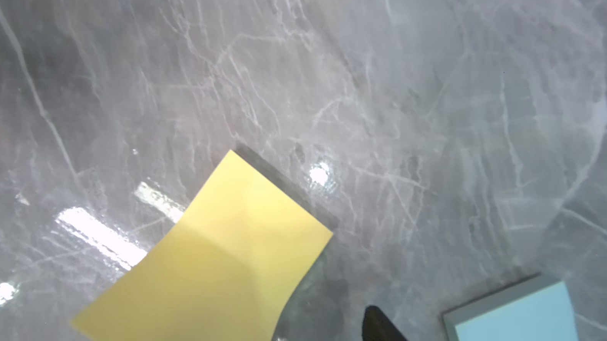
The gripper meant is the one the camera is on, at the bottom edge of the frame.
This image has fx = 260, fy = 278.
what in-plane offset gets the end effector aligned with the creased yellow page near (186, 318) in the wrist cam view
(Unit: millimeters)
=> 30 to the left, 15 up
